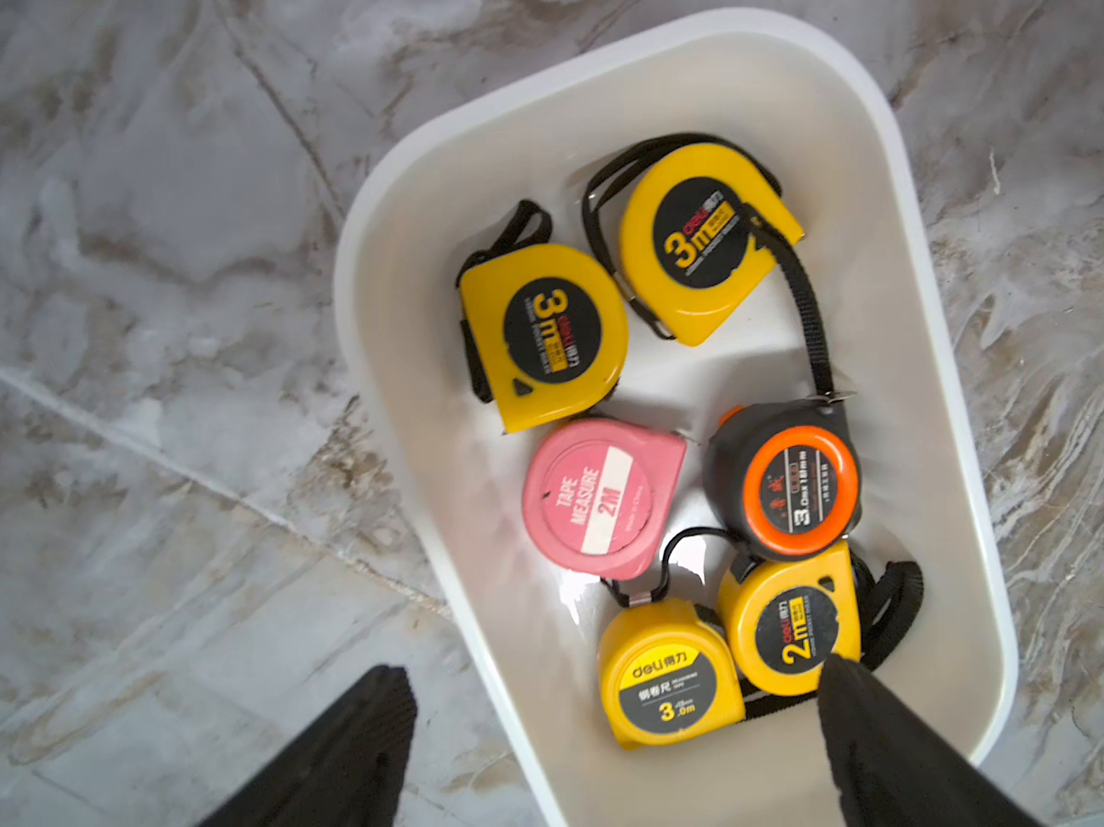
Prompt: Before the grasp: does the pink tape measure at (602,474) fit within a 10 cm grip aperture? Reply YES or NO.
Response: YES

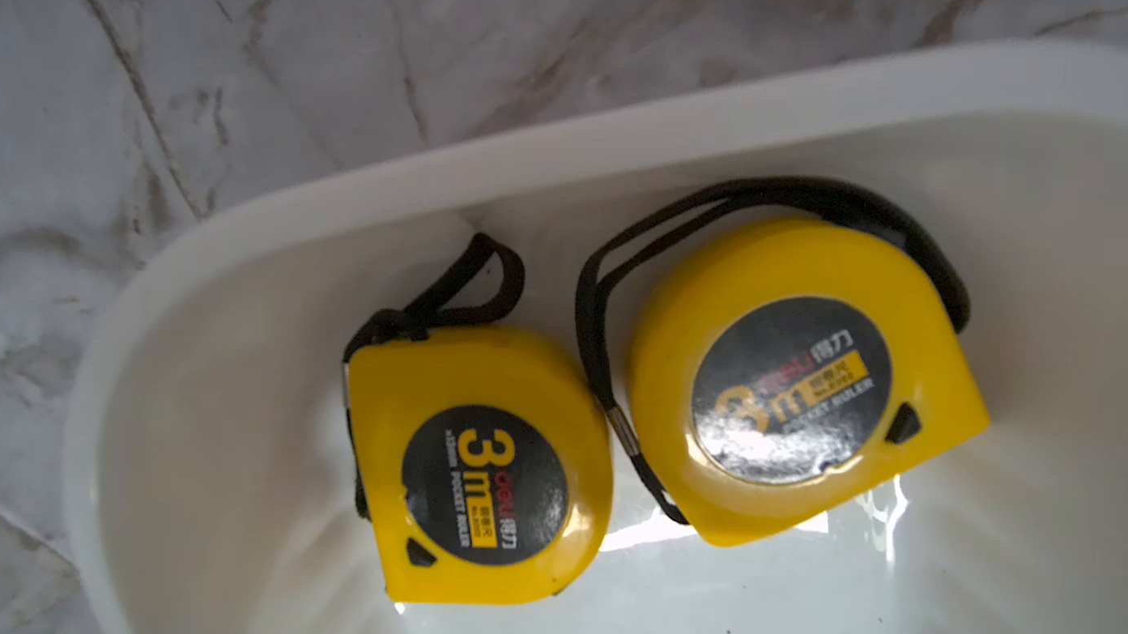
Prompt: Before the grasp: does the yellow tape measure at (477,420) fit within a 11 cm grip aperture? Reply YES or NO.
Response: YES

